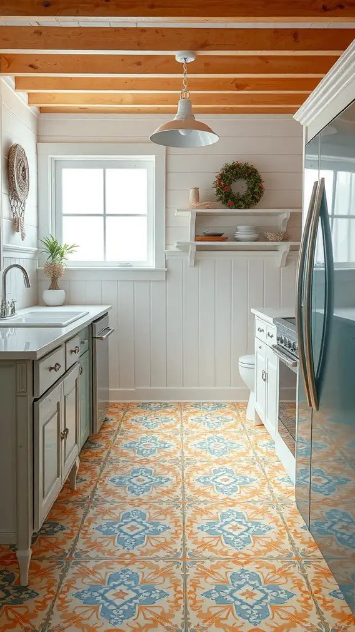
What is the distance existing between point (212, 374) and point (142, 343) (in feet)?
2.23

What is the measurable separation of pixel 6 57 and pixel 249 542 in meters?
3.29

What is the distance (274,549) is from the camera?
89.0 inches

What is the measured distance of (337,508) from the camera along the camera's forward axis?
1.89 meters

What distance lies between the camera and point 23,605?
1.87m

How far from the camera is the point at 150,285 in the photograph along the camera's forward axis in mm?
4665

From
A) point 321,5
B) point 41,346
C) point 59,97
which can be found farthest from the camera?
point 59,97

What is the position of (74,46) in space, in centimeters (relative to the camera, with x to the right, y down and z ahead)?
(-62, -160, 318)

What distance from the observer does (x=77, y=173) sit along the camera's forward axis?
15.3 ft

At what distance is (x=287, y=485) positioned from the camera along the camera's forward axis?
2.96m

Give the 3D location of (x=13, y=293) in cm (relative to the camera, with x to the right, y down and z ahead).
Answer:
(-117, -16, 380)

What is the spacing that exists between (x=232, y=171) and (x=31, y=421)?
10.2 ft

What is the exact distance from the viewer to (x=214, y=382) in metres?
4.72

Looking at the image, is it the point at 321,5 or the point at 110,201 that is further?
the point at 110,201

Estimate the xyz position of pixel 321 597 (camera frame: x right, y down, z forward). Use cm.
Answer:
(52, 101, 191)

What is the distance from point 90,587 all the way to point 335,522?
93 centimetres

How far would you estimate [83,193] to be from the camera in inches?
184

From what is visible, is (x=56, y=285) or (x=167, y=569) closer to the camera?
(x=167, y=569)

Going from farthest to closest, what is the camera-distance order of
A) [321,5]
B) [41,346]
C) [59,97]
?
[59,97] > [321,5] > [41,346]

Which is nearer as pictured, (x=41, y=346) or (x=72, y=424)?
(x=41, y=346)

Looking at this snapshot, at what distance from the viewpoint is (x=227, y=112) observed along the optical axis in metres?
4.52

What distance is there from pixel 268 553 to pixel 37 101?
363 centimetres

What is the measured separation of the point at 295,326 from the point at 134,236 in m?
2.25
